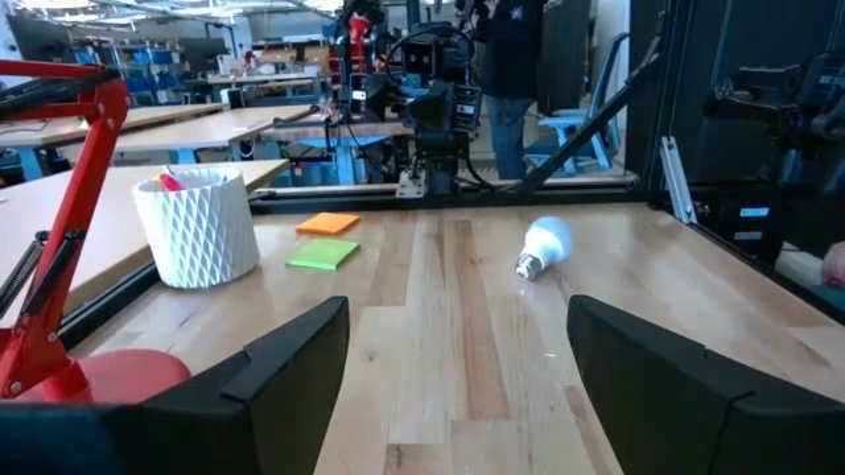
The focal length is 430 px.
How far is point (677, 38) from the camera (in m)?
0.61
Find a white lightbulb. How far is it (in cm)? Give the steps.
Location: (547, 250)
Opposite edges: (526, 243), (566, 255)
Apparent size = √((566 - 526)² + (255 - 243)²) = 42 px
Actual size ≈ 4.8 cm
Distance = focal length · actual size / apparent size = 430 · 4.8 / 42 = 49.1 cm
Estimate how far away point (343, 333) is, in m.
0.10
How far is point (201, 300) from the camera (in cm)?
47.6
